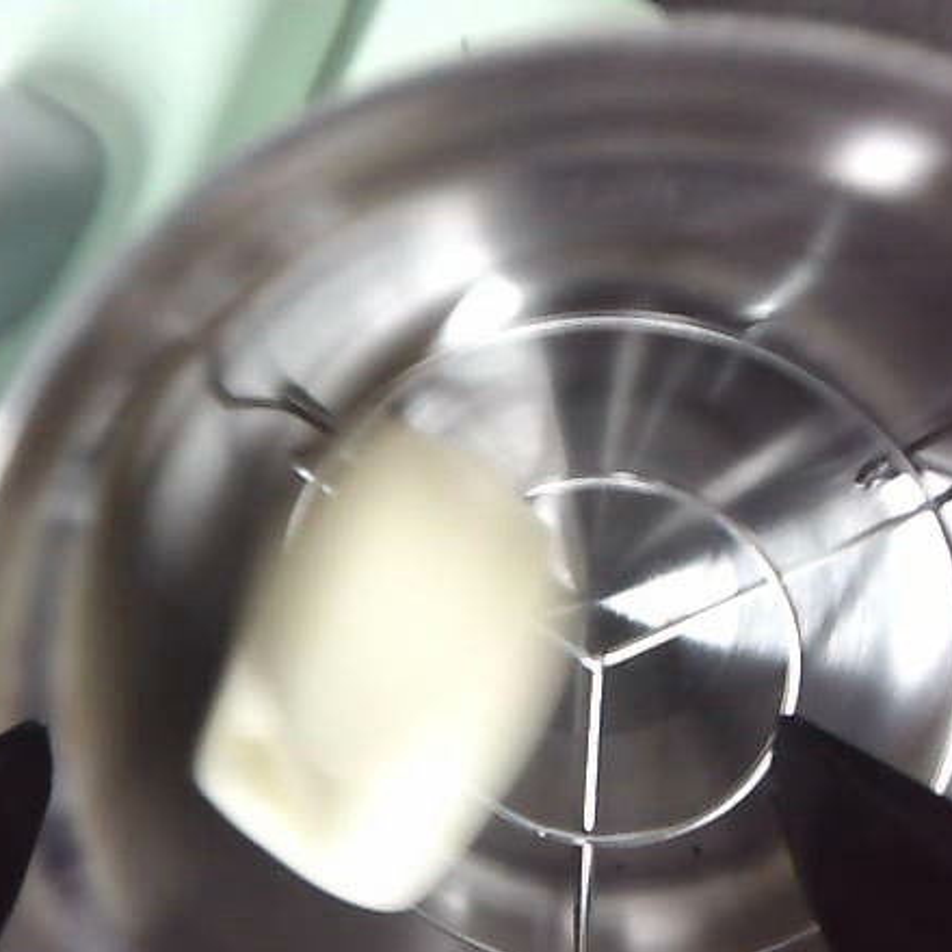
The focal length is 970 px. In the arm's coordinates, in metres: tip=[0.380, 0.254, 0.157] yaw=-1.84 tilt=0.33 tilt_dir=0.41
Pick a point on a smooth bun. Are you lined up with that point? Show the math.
Smooth bun: at (384, 660)
Where the gripper would land: (416, 750)
Error right in the picture ≈ -0.004 m
Error up in the picture ≈ 0.011 m
Picture right, in the arm's axes = (cos(yaw), sin(yaw)) = (cos(-1.84), sin(-1.84)) = (-0.266, -0.964)
Picture up, in the arm's axes = (-sin(yaw), cos(yaw)) = (0.964, -0.266)
Move = error right × picture right + error up × picture up = -0.004 × (-0.266, -0.964) + 0.011 × (0.964, -0.266) = (0.012, 0.001) m
Target = tip + move = (0.380, 0.254) + (0.012, 0.001) = (0.392, 0.255) m
Length of the move = √(0.012² + 0.001²) = 0.012 m
Lined up (within 0.02 m)? 0.012 < 0.02, so yes
